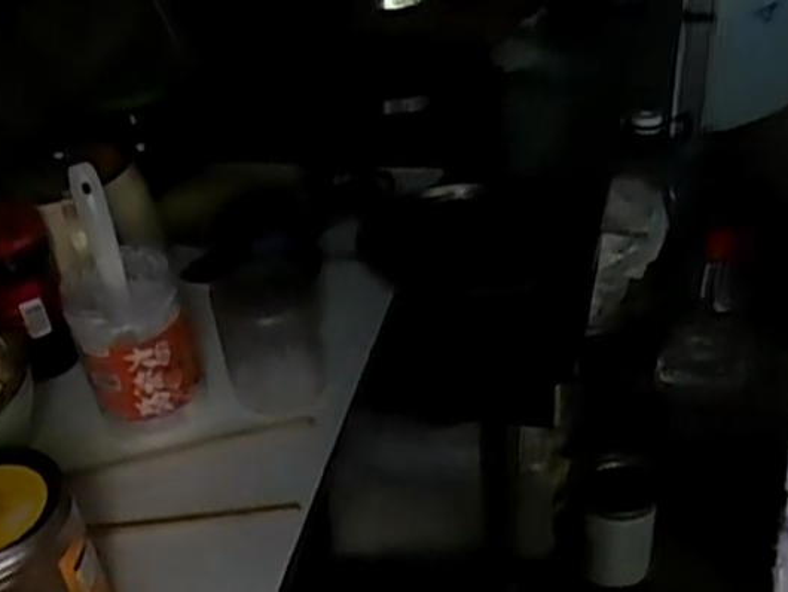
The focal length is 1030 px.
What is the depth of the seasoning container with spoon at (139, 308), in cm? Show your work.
Edges: (74, 164), (162, 417)
True size across the line of sight ≈ 19.8 cm
Apparent size = sqrt((162 - 74)^2 + (417 - 164)^2) = 268 px
Distance from the camera = focal length * true size / apparent size = 1030 * 19.8 / 268 = 76.1 cm
